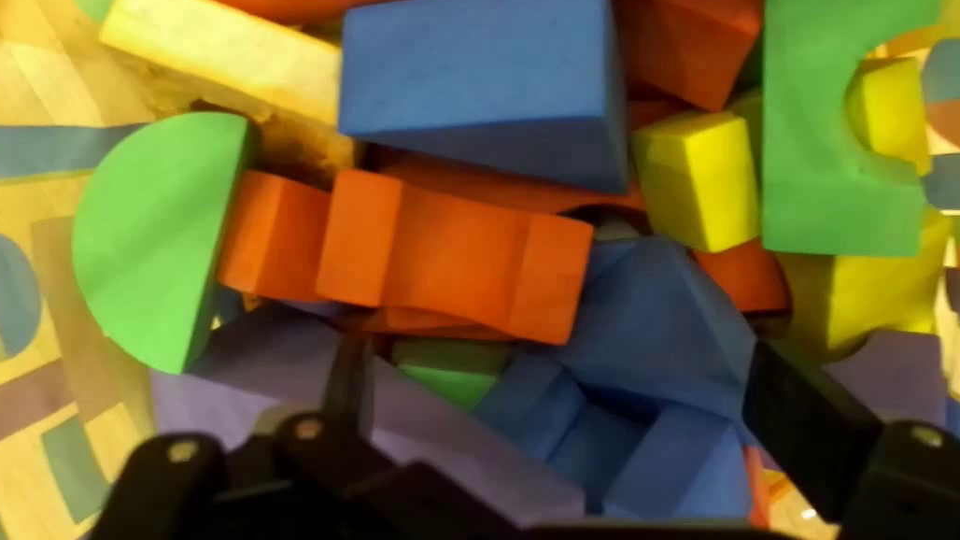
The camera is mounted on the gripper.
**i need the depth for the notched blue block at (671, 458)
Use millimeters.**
183 mm

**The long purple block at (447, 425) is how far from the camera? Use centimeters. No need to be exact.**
20 cm

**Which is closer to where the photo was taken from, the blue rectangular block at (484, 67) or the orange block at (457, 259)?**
the blue rectangular block

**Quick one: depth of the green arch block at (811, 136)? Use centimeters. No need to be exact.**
18 cm

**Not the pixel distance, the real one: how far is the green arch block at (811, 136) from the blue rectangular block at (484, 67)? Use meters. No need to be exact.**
0.09 m

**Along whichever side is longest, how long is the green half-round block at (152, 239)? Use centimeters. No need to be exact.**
7 cm

